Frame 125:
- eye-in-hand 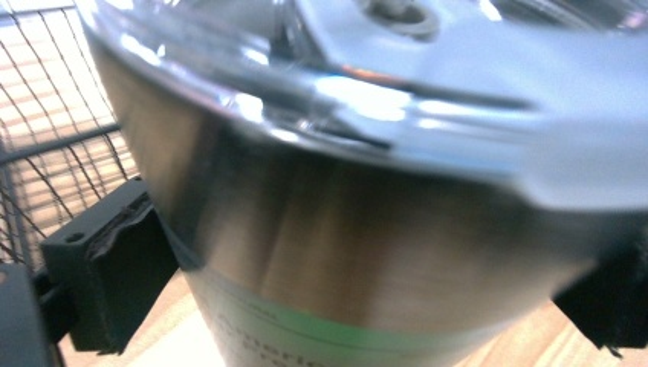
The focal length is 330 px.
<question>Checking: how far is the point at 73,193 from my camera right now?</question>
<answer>approx. 21.4 centimeters</answer>
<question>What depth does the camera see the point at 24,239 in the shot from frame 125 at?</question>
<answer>approx. 18.9 centimeters</answer>
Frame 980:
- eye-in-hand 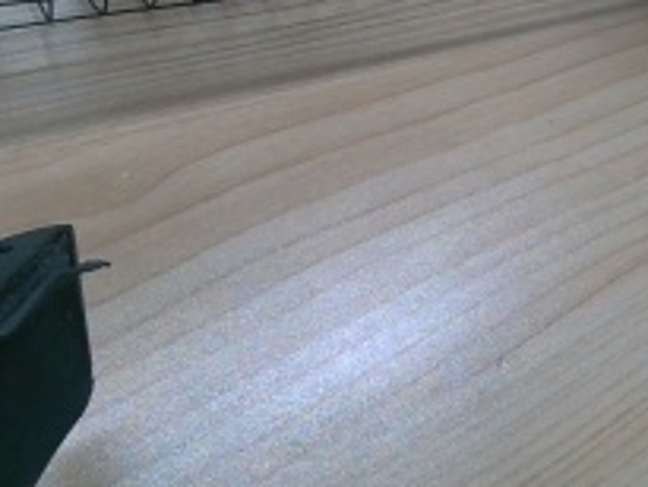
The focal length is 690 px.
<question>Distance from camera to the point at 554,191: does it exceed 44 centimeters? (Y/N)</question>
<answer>N</answer>
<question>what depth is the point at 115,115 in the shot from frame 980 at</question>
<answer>approx. 16.4 centimeters</answer>
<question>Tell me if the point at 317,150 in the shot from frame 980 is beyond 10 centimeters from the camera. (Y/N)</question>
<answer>Y</answer>
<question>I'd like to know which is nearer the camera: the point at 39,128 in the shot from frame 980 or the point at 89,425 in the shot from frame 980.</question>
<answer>the point at 89,425 in the shot from frame 980</answer>
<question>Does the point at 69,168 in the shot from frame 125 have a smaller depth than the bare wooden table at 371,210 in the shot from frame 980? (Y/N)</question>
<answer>N</answer>
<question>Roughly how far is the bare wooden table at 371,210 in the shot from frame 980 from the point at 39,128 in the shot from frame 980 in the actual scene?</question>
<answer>approx. 7.9 centimeters</answer>
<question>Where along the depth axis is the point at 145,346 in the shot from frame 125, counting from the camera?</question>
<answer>approx. 15.8 centimeters</answer>
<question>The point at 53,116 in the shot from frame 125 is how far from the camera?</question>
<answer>approx. 26.4 centimeters</answer>
